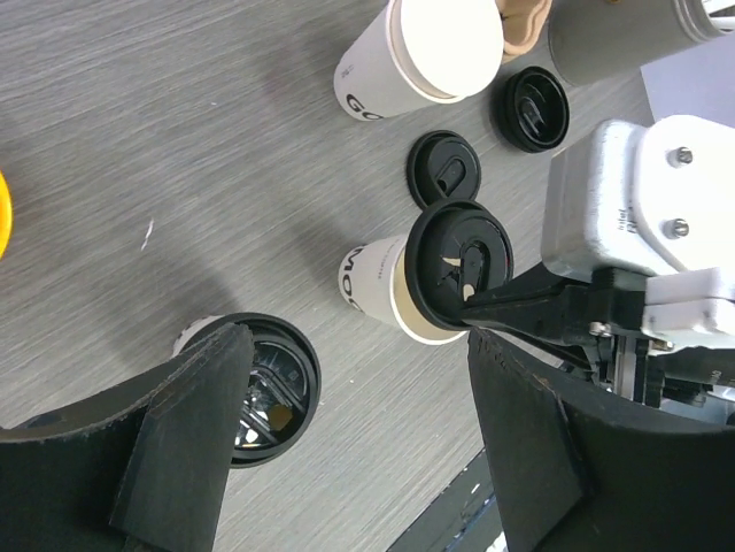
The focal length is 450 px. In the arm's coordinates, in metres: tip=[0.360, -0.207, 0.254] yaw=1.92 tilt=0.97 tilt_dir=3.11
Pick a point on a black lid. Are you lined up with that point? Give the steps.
Black lid: at (442, 166)
Going straight down, the gripper lands at: (216, 301)
Error right in the image ≈ 0.209 m
Error up in the image ≈ 0.127 m
Image right, in the arm's axes = (cos(yaw), sin(yaw)) = (cos(1.92), sin(1.92)) = (-0.342, 0.940)
Image up, in the arm's axes = (-sin(yaw), cos(yaw)) = (-0.940, -0.342)
Move = error right · image right + error up · image up = 0.209 · (-0.342, 0.940) + 0.127 · (-0.940, -0.342) = (-0.191, 0.153) m
Goal = tip + move = (0.360, -0.207) + (-0.191, 0.153) = (0.169, -0.054) m
Length of the move = √((-0.191)² + 0.153²) = 0.245 m
Lined up (within 0.02 m)? 0.245 ≥ 0.02, so no
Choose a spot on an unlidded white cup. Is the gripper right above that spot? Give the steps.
Unlidded white cup: at (427, 52)
Going straight down, the gripper lands at: (216, 301)
Error right in the image ≈ 0.107 m
Error up in the image ≈ 0.165 m
Image right, in the arm's axes = (cos(yaw), sin(yaw)) = (cos(1.92), sin(1.92)) = (-0.342, 0.940)
Image up, in the arm's axes = (-sin(yaw), cos(yaw)) = (-0.940, -0.342)
Move = error right · image right + error up · image up = 0.107 · (-0.342, 0.940) + 0.165 · (-0.940, -0.342) = (-0.192, 0.044) m
Goal = tip + move = (0.360, -0.207) + (-0.192, 0.044) = (0.168, -0.163) m
Length of the move = √((-0.192)² + 0.044²) = 0.197 m
Lined up (within 0.02 m)? 0.197 ≥ 0.02, so no
